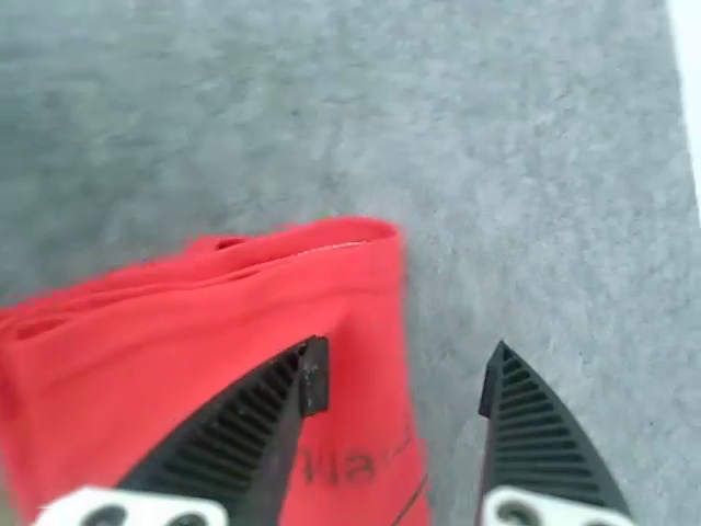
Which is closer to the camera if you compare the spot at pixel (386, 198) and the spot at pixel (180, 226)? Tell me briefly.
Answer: The spot at pixel (180, 226) is the nearer one.
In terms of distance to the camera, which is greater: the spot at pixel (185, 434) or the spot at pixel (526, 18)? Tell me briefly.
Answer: My answer is the spot at pixel (526, 18).
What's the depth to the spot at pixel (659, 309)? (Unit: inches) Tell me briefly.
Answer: Roughly 11.1 in from the viewpoint.
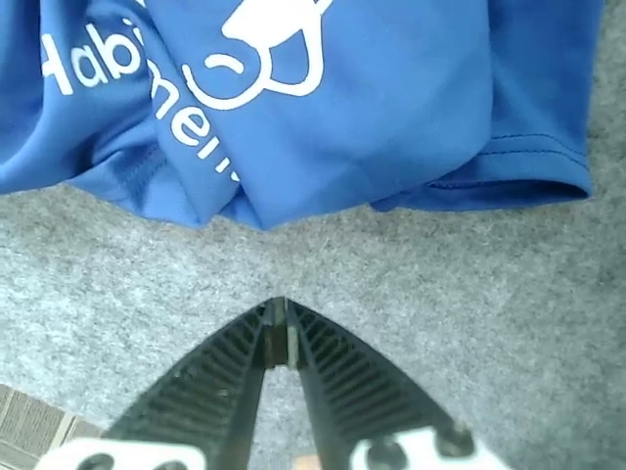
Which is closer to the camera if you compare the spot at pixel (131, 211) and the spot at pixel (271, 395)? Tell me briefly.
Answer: The spot at pixel (131, 211) is the nearer one.
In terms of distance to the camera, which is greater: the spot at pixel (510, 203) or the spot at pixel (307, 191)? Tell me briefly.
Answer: My answer is the spot at pixel (510, 203).
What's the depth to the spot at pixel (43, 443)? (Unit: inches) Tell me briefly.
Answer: Roughly 44.0 in from the viewpoint.
